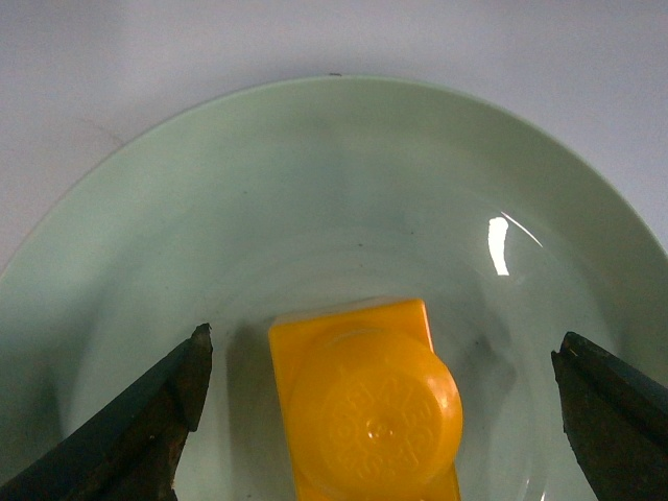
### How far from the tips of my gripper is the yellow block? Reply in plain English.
Approximately 26 mm.

